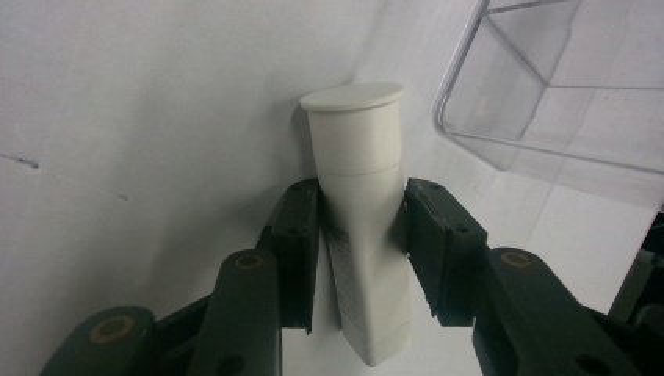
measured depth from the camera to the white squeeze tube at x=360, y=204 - 3.1 inches
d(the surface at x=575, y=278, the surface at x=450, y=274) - 8.5 inches
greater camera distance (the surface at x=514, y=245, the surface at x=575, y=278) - The surface at x=575, y=278
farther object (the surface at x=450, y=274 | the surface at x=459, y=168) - The surface at x=459, y=168
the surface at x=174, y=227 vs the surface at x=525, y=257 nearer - The surface at x=525, y=257
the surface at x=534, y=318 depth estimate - 2.1 inches
